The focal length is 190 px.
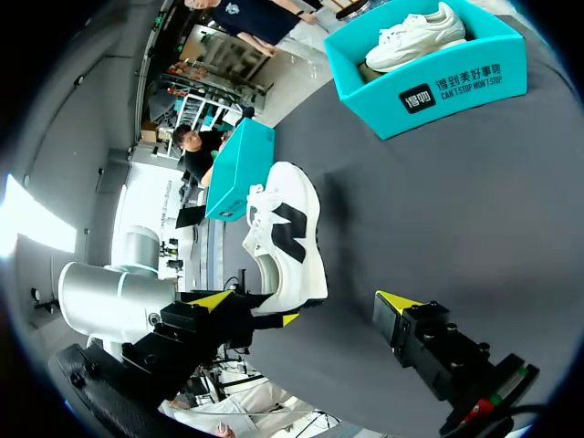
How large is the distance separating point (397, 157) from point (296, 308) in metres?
0.33

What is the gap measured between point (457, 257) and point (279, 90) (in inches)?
130.03

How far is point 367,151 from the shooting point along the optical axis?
370 millimetres

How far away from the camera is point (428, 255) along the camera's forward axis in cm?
25.8

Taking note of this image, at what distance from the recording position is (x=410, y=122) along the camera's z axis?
278 millimetres

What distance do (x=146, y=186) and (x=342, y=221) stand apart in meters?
5.06

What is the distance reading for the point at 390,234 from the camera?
0.32 meters

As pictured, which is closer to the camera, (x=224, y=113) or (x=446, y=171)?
(x=446, y=171)

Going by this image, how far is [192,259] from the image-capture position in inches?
68.91

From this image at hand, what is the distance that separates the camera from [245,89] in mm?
2739

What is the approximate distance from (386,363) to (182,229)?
2.17 metres

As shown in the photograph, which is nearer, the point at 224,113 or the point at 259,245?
the point at 259,245

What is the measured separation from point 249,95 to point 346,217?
3.51m

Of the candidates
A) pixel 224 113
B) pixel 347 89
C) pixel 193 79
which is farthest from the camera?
pixel 224 113

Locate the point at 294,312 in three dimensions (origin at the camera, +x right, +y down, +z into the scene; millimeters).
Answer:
(-21, 149, 302)

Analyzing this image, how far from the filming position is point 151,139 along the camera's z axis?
10.666ft

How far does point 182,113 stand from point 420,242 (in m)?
4.00

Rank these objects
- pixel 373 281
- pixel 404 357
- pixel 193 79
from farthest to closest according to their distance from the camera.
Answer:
1. pixel 193 79
2. pixel 373 281
3. pixel 404 357

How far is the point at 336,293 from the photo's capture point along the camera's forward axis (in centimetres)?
38.4

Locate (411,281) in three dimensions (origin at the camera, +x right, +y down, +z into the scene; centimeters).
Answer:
(17.4, 9.3, 27.2)

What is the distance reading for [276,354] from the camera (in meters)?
0.51

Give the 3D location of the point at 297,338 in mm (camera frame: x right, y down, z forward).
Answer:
(-22, 303, 445)

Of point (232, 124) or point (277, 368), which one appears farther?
point (232, 124)
